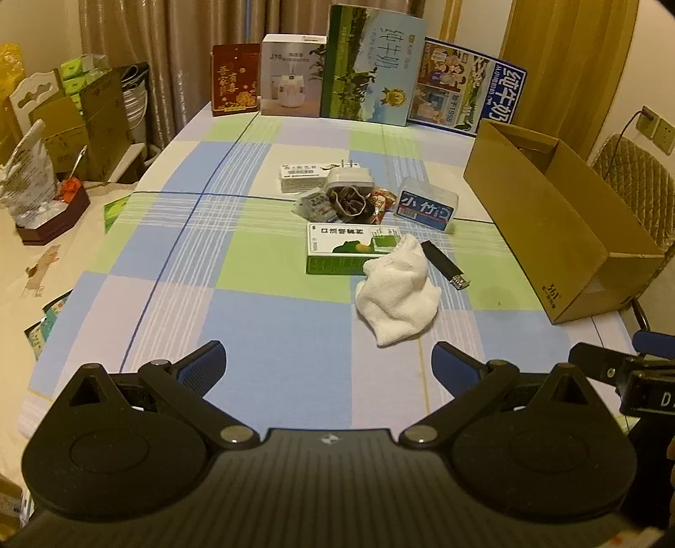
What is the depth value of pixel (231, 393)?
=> 25.3cm.
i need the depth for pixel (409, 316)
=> 29.8cm.
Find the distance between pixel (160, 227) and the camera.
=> 38.5cm.
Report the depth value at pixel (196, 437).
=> 5.6cm.
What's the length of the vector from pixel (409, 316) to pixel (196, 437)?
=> 26.4cm.
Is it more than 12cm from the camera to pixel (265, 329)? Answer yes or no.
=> Yes.
